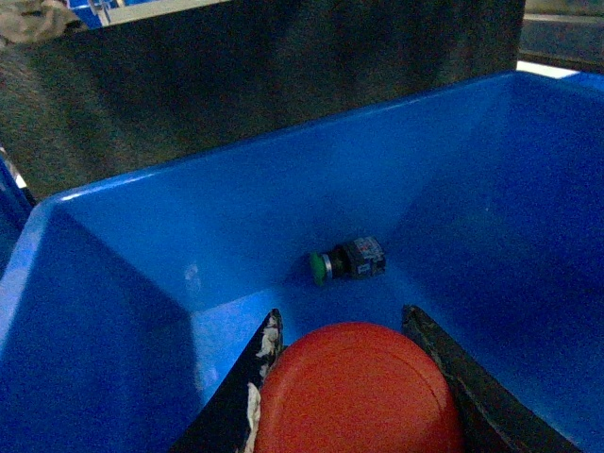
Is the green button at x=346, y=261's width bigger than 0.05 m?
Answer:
Nope
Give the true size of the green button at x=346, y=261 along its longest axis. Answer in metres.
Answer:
About 0.074 m
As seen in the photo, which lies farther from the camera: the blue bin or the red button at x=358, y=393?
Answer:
The blue bin
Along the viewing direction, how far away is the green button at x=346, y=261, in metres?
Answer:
About 0.388 m
